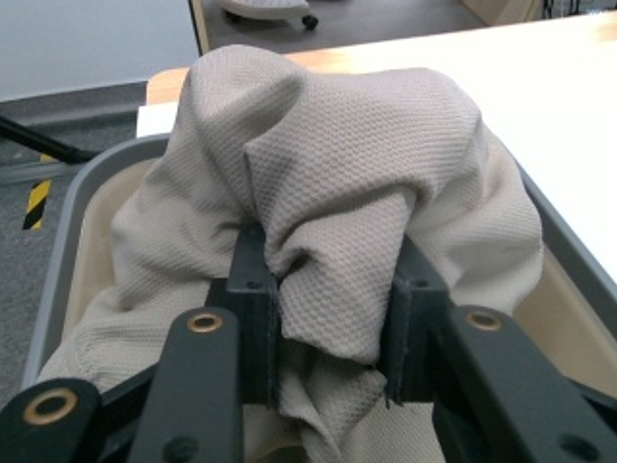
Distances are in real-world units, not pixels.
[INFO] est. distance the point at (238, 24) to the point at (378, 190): 1.87 m.
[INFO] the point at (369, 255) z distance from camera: 0.08 m.
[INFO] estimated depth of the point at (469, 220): 0.10 m.
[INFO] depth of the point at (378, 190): 0.08 m.
